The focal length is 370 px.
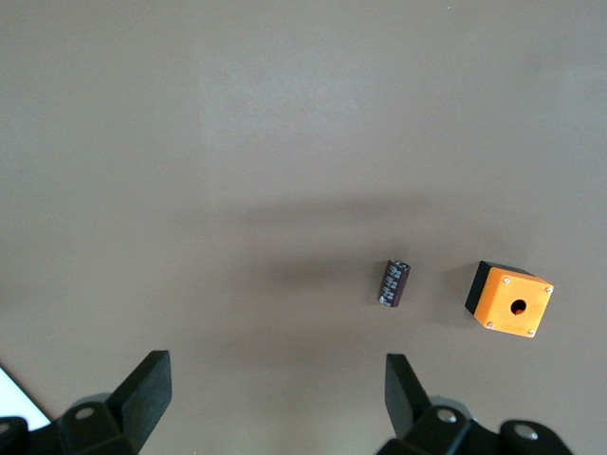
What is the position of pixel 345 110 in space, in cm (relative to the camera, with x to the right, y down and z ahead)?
(5.2, -15.6, 48.1)

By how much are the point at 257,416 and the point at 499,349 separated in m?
0.396

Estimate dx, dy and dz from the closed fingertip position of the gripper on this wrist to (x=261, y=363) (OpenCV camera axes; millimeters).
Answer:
(-58, 149, 403)

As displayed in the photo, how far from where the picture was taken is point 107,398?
0.376 ft

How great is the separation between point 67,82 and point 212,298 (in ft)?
1.137

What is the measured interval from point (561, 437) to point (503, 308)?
0.311 metres

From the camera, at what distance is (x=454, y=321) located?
55.1 cm

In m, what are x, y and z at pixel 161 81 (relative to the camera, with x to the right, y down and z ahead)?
(-0.187, -0.192, 0.473)

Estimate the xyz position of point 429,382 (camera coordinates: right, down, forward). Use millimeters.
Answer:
(195, 243, 576)

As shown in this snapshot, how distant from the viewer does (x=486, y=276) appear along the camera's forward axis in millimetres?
510

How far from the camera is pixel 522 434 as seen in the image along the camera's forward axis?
0.095m

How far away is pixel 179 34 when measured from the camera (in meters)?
0.460

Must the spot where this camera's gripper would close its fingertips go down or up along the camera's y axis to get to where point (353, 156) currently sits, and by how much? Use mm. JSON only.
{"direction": "up", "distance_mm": 157}

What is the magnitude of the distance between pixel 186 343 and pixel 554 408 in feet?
1.957

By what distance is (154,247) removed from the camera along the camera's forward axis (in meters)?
0.524

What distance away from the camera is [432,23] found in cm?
45.7

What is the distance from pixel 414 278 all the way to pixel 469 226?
10.7 cm

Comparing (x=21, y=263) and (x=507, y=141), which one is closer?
(x=507, y=141)

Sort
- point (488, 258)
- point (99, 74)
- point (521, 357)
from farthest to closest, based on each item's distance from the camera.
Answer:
point (521, 357), point (488, 258), point (99, 74)

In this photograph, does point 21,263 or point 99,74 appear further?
point 21,263

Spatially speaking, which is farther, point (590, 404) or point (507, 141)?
point (590, 404)

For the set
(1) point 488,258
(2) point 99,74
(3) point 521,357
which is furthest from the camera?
(3) point 521,357

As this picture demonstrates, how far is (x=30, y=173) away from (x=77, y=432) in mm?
528

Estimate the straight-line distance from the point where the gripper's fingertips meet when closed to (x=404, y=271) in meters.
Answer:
0.372

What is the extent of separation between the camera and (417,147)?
49.2 centimetres

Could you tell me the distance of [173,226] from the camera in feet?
1.696

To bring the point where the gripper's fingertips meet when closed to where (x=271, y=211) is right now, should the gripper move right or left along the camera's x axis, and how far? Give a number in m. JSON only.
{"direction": "left", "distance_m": 0.037}
